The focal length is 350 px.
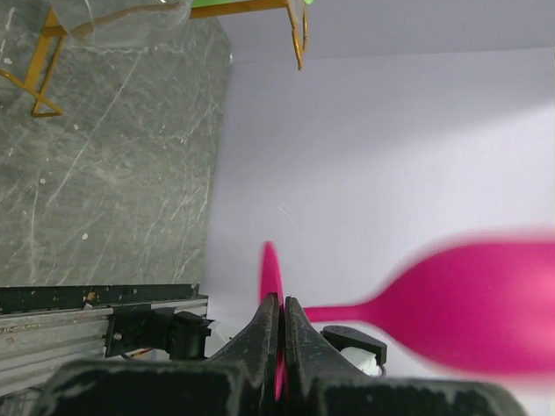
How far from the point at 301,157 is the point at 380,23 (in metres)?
0.423

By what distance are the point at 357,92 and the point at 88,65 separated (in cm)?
64.6

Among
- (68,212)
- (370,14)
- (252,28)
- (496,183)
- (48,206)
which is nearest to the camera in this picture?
(48,206)

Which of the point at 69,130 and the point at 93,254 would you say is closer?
the point at 69,130

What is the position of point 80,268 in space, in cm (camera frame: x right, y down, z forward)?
(-30.2, 9.4, 52.0)

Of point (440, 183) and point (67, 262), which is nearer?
point (67, 262)

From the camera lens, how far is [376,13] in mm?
925

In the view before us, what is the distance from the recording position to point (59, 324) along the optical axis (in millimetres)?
482

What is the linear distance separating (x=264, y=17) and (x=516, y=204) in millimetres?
836

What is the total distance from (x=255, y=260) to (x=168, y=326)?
0.361 m

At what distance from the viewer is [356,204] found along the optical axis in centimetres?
88.0

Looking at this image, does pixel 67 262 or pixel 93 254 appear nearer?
pixel 67 262

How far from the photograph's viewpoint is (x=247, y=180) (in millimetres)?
943

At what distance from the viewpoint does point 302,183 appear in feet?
2.990

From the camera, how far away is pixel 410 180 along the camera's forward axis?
2.822 feet

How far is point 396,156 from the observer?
2.861 feet

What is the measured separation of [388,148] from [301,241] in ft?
1.075

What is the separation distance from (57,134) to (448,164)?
82.0 centimetres

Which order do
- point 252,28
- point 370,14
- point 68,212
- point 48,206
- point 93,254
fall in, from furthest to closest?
point 252,28, point 370,14, point 93,254, point 68,212, point 48,206

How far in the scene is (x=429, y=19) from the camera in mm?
892

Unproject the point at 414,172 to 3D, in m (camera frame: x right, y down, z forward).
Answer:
(0.346, -0.089, 0.860)

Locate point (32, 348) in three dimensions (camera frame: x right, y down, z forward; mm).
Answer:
(-322, 186, 445)

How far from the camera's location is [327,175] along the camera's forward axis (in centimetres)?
90.1
